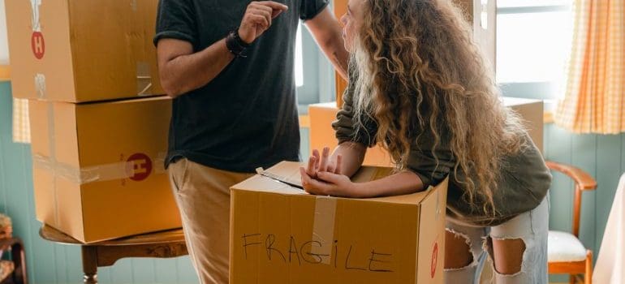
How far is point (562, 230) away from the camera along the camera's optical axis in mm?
3379

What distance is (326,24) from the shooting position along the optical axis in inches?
79.6

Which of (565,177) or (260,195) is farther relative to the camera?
(565,177)

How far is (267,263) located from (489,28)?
1.18 m

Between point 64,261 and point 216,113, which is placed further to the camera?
point 64,261

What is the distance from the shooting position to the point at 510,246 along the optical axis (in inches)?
62.1

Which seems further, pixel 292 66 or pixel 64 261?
pixel 64 261

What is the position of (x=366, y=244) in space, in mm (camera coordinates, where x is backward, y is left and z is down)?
(-1214, -87, 165)

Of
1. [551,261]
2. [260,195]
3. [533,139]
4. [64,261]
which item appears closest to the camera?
[260,195]

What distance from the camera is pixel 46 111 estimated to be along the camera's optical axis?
2.04 m

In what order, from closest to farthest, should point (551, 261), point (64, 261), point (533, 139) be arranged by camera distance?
point (533, 139) → point (551, 261) → point (64, 261)

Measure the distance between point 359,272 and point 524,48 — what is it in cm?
252

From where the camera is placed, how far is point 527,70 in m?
3.49

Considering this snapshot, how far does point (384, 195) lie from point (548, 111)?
2.30 metres

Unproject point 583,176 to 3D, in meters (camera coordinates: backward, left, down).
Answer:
(-3.14, -1.12, 0.14)

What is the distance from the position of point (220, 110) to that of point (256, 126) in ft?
0.31

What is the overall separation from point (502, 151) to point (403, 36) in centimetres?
34

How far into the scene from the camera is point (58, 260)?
11.5 ft

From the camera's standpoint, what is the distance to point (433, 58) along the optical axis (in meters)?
1.41

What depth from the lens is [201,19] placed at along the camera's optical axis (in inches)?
69.8

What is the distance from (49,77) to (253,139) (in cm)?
59

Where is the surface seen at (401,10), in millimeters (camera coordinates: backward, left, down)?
(-1419, -167, -246)

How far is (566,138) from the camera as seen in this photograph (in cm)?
334
